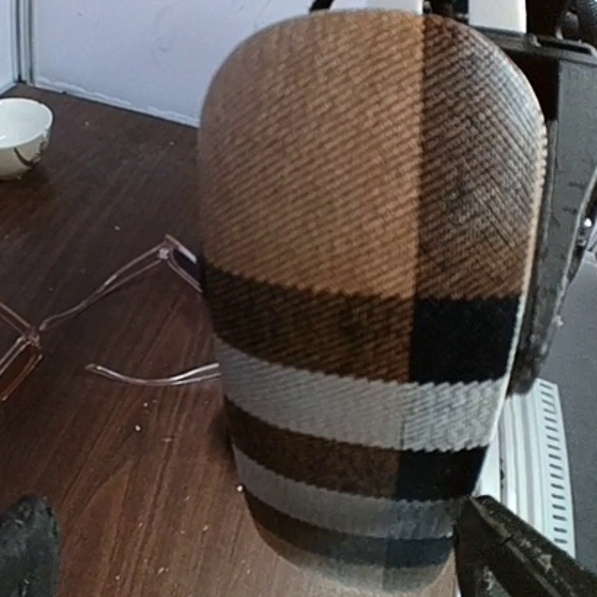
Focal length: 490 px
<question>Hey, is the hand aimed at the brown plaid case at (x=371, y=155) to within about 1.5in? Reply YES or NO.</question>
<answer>NO.</answer>
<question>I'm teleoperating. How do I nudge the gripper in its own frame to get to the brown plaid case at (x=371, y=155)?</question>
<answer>0.6in to the right, 2.9in up, 0.2in forward.</answer>
